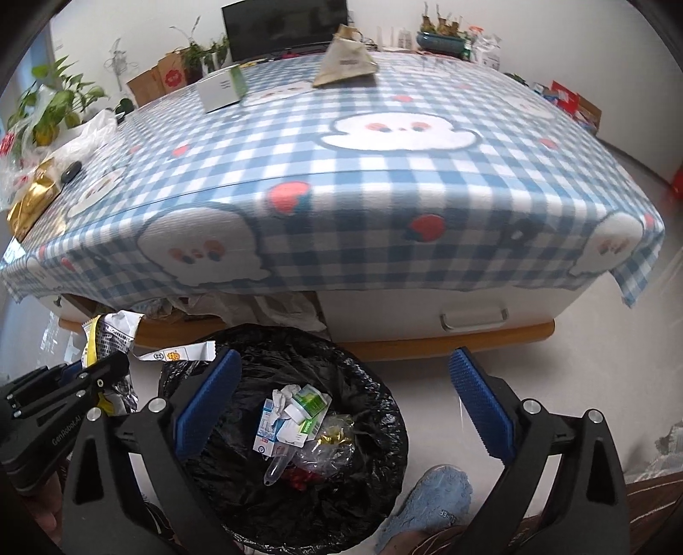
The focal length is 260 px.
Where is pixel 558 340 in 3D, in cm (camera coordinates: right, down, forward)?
(55.6, 16.4, 52.0)

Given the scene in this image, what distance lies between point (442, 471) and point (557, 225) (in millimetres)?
472

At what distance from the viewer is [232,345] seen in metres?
0.297

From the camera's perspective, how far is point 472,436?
43.1cm

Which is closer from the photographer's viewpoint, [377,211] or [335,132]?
[377,211]

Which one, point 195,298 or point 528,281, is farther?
point 195,298

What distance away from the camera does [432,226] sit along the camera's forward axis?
0.143 m

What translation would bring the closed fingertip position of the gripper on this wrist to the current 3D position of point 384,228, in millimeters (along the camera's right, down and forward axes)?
(19, -64, 16)

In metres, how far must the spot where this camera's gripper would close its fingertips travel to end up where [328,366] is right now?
0.195

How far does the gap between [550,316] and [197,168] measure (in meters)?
0.528

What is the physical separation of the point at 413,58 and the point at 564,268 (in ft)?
1.753

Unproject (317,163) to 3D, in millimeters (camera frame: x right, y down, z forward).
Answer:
(-19, -70, 150)

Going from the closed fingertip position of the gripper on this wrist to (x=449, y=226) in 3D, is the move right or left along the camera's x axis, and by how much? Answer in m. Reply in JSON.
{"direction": "right", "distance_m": 0.057}

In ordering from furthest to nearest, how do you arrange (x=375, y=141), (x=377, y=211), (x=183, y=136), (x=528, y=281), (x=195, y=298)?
(x=195, y=298), (x=183, y=136), (x=528, y=281), (x=375, y=141), (x=377, y=211)

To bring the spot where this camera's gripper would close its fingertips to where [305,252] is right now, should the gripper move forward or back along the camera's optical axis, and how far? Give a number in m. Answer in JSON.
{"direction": "forward", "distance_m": 0.031}

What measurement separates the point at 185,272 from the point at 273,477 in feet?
1.305

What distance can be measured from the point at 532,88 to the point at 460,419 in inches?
83.65

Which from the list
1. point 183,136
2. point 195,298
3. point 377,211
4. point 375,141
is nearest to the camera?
point 377,211

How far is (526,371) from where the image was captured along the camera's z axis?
49.2cm

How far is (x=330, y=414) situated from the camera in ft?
1.422

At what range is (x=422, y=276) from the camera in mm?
186

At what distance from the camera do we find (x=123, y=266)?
171 mm

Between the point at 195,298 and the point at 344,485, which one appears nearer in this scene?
the point at 344,485

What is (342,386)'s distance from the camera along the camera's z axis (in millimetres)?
330

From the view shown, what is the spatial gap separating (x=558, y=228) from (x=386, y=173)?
0.413 feet

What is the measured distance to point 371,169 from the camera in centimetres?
14.3

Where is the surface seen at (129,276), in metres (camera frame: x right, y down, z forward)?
(-0.206, -0.001, 0.185)
